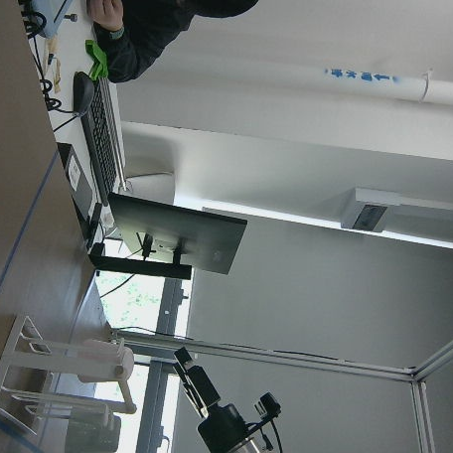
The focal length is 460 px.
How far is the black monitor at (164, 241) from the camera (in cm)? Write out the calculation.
True size ≈ 30.8 cm
Opposite edges: (121, 233), (234, 256)
Size in pixels = √((234 - 121)² + (256 - 233)²) = 115 px
Distance from the camera = focal length × true size / size in pixels = 460 × 30.8 / 115 = 123.2 cm
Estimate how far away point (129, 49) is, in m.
1.305
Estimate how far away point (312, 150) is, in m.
2.373
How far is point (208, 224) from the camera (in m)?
1.038
